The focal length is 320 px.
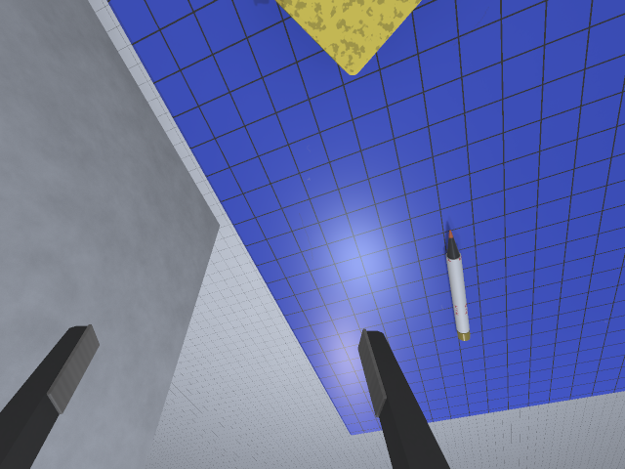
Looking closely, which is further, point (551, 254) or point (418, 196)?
point (551, 254)

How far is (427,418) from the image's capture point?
1.142 ft

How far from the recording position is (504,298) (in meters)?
0.254

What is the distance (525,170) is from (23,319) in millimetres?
457

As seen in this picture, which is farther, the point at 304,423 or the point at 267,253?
the point at 304,423

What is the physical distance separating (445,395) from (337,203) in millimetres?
239

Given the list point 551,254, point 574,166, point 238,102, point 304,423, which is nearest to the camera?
point 238,102

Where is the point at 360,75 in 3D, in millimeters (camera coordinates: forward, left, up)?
(160, -22, 77)

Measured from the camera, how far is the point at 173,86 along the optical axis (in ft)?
0.504

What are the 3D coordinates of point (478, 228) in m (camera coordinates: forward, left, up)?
(0.217, -0.102, 0.004)

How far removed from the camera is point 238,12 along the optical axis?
140 millimetres

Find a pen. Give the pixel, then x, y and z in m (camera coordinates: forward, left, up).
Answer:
(457,288), at (0.234, -0.097, -0.037)

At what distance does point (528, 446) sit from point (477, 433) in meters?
0.319

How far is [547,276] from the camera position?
9.61 inches

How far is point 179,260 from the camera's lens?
64.1 centimetres

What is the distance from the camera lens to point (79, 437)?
33.2 centimetres

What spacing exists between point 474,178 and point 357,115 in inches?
3.10

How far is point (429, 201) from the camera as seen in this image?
0.666ft
